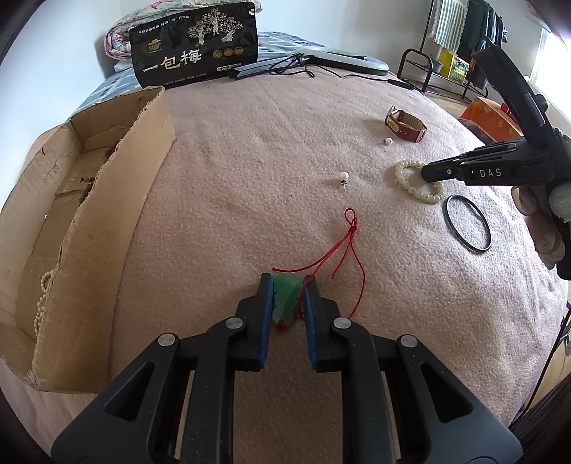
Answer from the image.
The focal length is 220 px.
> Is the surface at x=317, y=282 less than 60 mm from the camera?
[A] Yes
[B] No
B
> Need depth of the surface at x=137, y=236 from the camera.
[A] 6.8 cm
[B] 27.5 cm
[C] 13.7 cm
C
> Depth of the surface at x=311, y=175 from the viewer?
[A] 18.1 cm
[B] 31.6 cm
A
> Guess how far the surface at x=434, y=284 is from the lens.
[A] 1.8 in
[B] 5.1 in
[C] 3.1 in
B
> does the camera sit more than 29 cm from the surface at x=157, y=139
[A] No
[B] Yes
A
